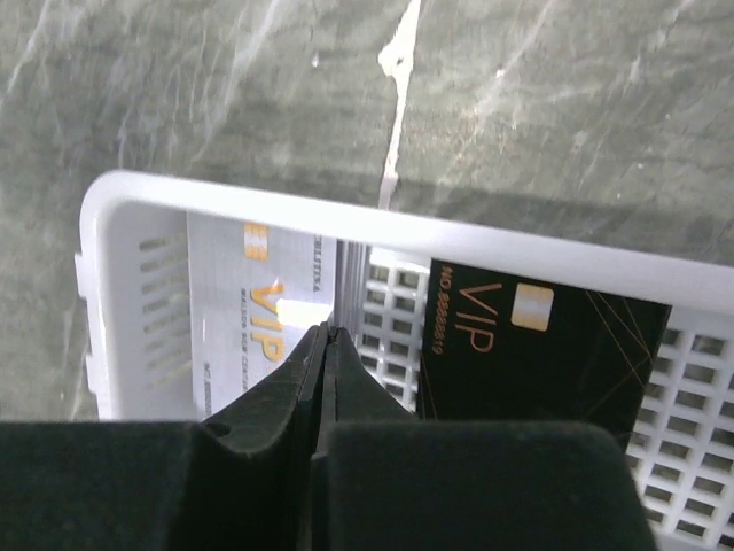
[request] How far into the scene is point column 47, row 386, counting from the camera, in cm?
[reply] approx. 24.8 centimeters
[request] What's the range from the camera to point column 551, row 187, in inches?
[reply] approx. 5.1 inches
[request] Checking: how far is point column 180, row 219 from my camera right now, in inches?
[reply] approx. 6.4 inches
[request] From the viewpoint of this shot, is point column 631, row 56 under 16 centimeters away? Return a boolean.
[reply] true
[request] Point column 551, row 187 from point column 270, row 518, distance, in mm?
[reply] approx. 108 millimeters
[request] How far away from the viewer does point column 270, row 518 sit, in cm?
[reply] approx. 5.4 centimeters
